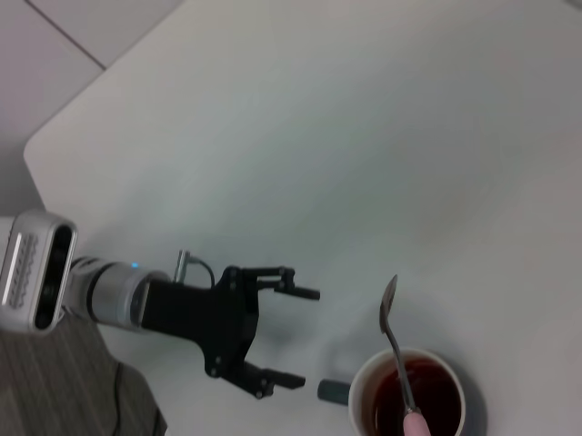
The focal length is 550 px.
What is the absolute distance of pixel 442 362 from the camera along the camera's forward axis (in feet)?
1.32

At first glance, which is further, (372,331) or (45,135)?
(45,135)

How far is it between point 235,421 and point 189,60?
0.46 meters

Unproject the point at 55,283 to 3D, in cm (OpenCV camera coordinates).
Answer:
(-18.4, 4.9, 42.2)

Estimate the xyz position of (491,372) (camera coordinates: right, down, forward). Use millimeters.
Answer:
(152, 121, 436)

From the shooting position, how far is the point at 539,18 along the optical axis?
1.768ft

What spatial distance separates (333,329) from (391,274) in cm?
7.3

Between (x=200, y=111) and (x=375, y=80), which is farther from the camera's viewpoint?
(x=200, y=111)

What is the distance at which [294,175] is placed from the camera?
586 millimetres

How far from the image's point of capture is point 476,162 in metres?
0.51

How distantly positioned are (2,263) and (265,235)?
0.807 feet

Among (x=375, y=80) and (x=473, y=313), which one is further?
(x=375, y=80)

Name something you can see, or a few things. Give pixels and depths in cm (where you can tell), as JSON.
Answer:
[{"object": "spoon", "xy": [397, 349]}, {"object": "cup", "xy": [436, 392], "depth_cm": 43.6}]

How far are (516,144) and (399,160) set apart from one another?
0.10m

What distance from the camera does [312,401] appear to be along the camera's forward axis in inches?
19.19

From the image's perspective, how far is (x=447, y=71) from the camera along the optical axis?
55.8 centimetres

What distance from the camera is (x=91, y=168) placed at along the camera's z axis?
0.72 m

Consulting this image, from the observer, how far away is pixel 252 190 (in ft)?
1.97
